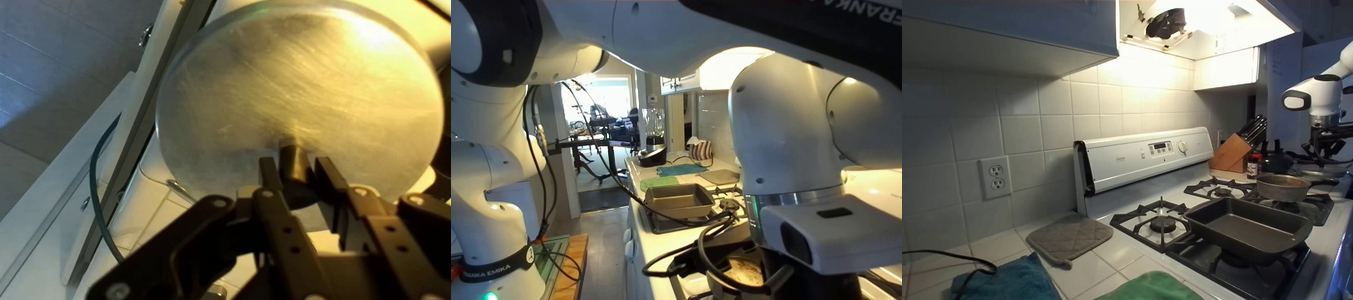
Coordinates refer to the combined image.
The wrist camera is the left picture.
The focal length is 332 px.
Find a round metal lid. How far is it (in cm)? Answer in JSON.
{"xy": [298, 83], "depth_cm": 15.6}
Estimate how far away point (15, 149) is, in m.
1.84
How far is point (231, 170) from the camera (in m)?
0.20
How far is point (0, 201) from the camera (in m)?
1.65
